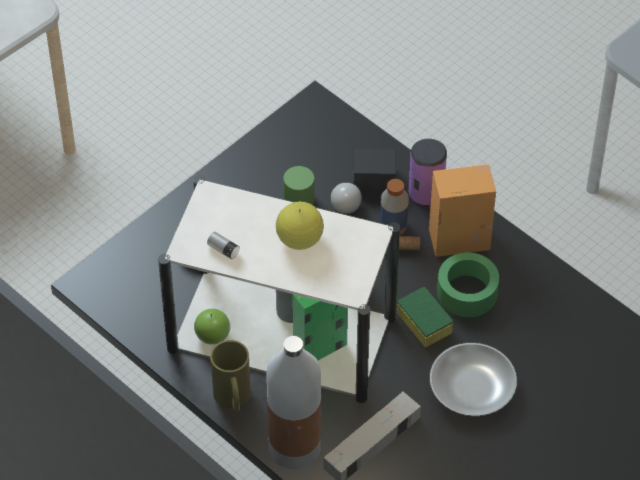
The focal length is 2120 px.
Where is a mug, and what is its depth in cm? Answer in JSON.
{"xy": [230, 374], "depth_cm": 356.6}
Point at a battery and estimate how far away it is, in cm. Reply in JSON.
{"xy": [223, 245], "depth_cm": 350.0}
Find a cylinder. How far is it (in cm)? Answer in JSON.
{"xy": [299, 185], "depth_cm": 386.6}
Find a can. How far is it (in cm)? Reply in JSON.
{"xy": [424, 167], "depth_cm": 382.9}
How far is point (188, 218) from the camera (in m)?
3.565
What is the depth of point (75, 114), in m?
4.944
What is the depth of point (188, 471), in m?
3.266
